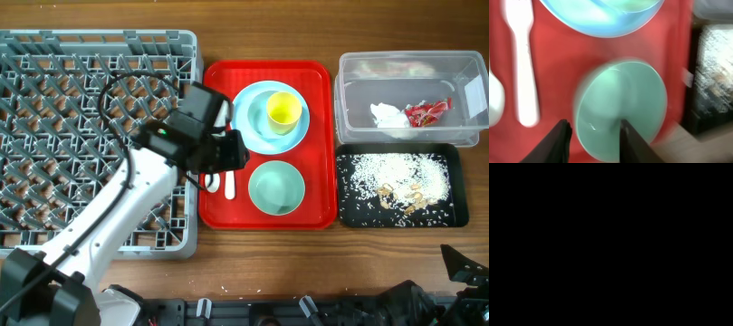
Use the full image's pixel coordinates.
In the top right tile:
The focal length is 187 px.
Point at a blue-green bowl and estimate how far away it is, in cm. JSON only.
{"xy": [629, 109], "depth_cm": 25.4}
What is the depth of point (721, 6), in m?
0.299
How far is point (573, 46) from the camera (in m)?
0.223
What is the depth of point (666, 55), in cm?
28.7
